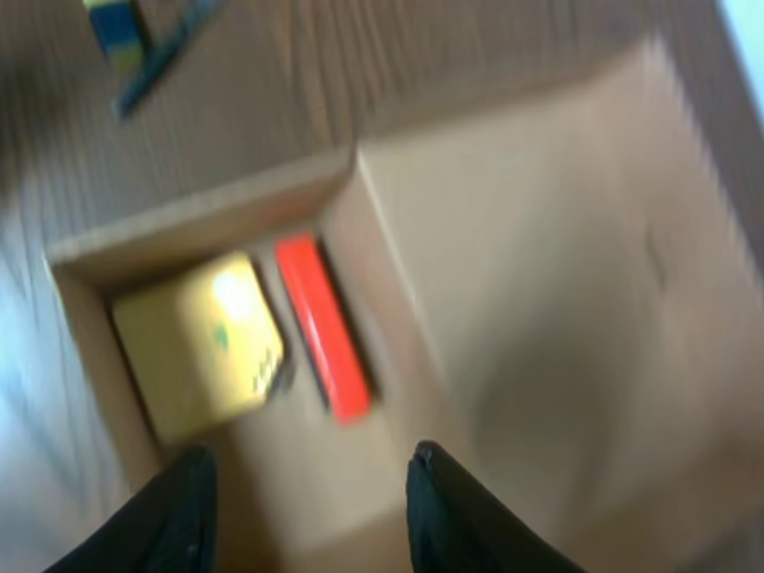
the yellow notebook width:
80 mm
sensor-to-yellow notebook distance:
292 mm
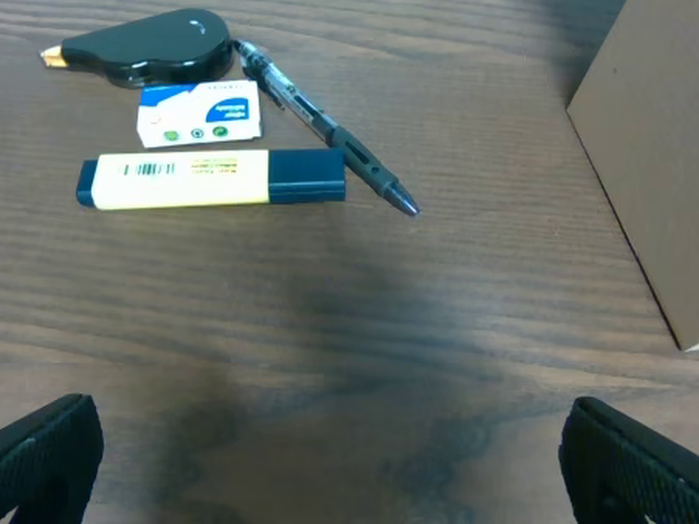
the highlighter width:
25 mm
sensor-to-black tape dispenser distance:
253 mm
